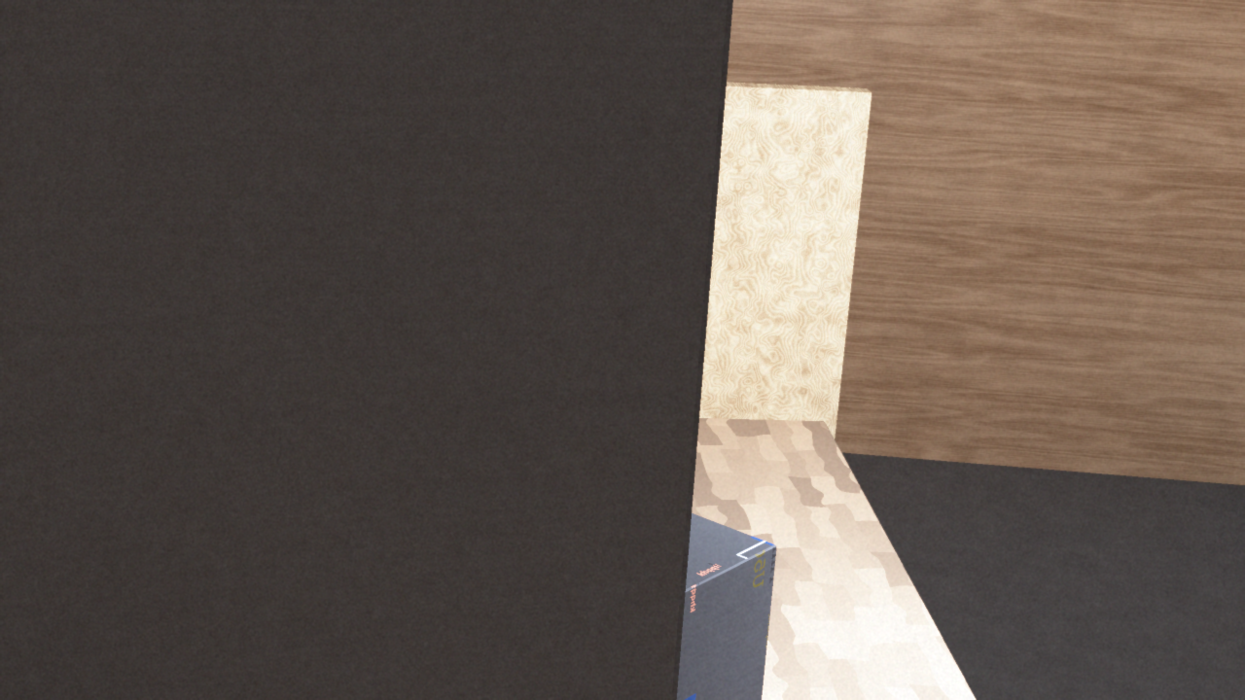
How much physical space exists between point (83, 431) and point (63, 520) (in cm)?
3.2

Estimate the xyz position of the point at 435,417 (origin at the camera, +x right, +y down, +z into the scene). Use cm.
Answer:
(-6.4, 2.3, 61.3)

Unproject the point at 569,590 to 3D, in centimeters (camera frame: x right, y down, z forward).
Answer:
(-1.9, 8.7, 65.1)

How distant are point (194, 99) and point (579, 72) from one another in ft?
0.406

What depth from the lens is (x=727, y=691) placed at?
0.867m

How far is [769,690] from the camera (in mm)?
1167

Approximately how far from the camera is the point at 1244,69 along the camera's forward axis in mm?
3590

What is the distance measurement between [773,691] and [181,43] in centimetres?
73.3

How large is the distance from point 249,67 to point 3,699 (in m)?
0.228

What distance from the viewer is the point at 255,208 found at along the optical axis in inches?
22.47

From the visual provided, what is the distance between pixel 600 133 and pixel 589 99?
1.2cm

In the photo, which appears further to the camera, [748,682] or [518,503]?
[748,682]

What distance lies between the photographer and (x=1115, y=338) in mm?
3783

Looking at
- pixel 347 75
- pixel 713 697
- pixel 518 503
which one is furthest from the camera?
pixel 713 697

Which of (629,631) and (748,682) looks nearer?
(629,631)

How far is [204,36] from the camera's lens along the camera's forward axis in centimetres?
54.9

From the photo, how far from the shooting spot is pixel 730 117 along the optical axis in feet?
5.083

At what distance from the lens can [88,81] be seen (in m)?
0.543

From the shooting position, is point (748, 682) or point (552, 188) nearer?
point (552, 188)

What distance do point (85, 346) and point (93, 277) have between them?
23 mm

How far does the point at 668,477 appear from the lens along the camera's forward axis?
2.126ft

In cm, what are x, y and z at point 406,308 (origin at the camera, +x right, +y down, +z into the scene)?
(-7.2, -1.4, 59.7)

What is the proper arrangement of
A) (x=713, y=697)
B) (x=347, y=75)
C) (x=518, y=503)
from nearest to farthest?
1. (x=347, y=75)
2. (x=518, y=503)
3. (x=713, y=697)
